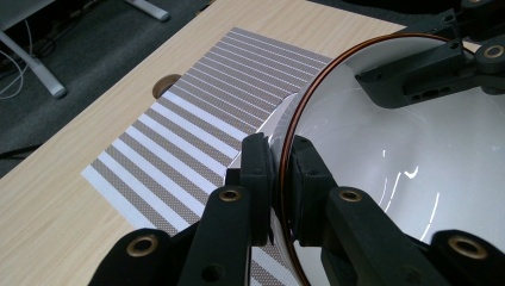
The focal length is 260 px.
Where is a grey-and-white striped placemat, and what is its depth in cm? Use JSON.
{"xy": [156, 173], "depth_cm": 29.2}
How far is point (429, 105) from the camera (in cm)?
15.0
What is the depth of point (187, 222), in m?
0.256
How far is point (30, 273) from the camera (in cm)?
25.7
